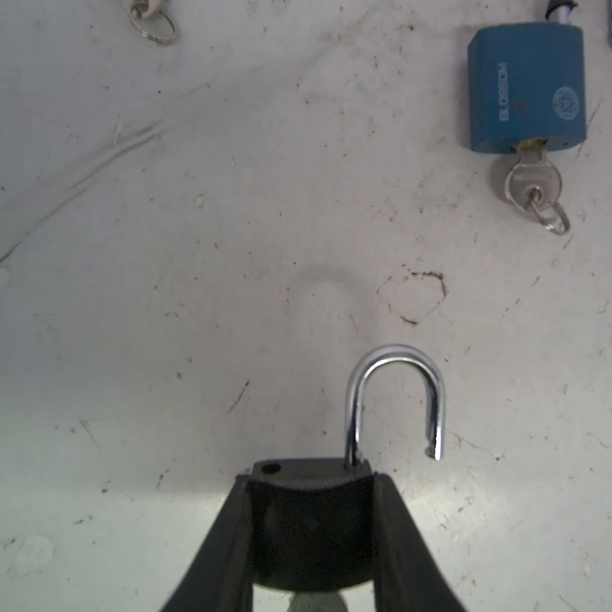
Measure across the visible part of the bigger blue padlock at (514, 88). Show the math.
Actual size: about 3.6 cm
Endpoints: (469, 90), (584, 85)
Size in pixels = sqrt((584 - 469)^2 + (90 - 85)^2) = 115 px
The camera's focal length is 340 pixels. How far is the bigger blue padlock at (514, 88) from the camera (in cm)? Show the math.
Distance = focal length * actual size / size in pixels = 340 * 3.6 / 115 = 10.6 cm
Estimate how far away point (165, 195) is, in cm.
12.3
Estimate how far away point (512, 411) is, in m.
0.13
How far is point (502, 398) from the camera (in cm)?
12.6
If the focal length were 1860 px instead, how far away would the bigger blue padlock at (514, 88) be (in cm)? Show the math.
Distance = focal length * actual size / size in pixels = 1860 * 3.6 / 115 = 58.2 cm
